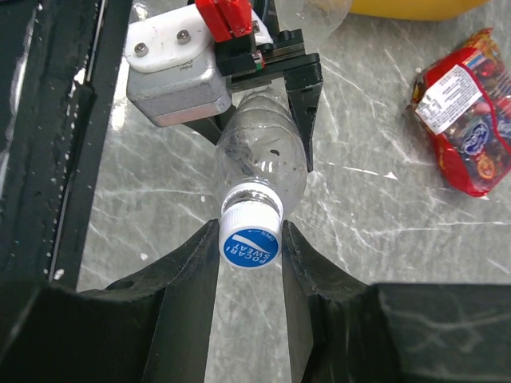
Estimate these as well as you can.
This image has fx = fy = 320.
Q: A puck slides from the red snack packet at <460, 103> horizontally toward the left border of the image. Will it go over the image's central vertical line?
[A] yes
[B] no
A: [A]
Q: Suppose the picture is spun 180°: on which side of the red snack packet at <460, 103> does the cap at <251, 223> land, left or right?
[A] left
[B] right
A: [B]
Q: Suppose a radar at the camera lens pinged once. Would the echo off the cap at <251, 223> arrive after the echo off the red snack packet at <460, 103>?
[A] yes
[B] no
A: [B]
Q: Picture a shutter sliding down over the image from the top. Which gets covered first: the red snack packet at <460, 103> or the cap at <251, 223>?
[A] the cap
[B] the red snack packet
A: [B]
